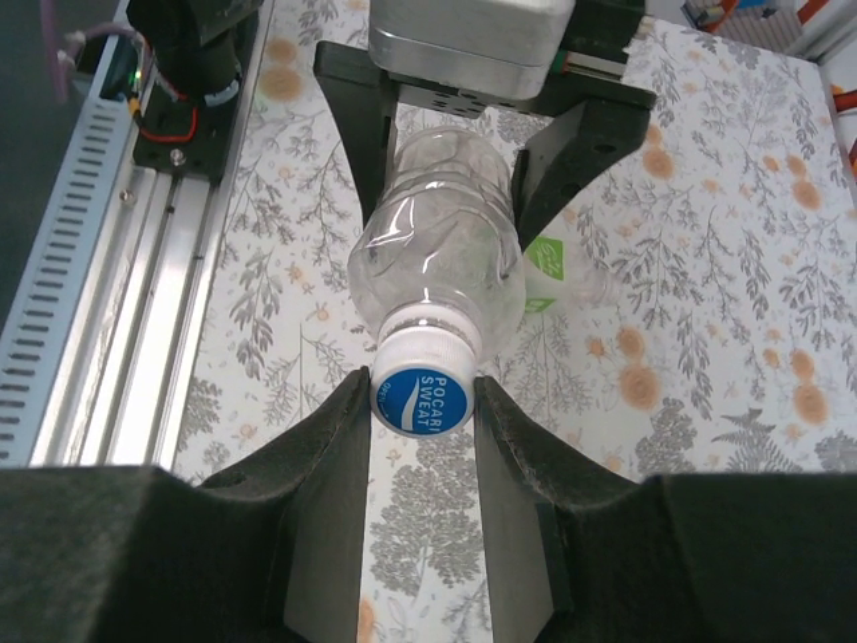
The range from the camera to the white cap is 140 mm.
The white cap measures 27 mm across.
